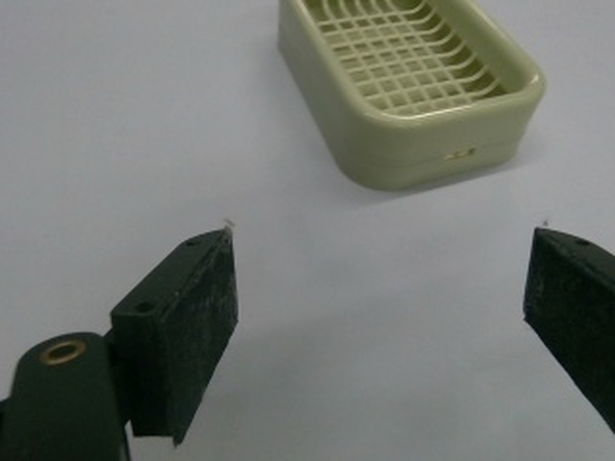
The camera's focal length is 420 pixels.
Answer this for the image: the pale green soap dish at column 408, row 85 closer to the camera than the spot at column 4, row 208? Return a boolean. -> false
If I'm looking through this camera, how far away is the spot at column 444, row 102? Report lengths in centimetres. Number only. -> 17.4
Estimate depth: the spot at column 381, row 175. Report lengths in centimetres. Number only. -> 16.1
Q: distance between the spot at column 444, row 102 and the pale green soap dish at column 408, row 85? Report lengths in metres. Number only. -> 0.020
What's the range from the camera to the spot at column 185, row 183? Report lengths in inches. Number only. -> 6.6
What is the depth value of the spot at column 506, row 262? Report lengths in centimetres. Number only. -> 14.9
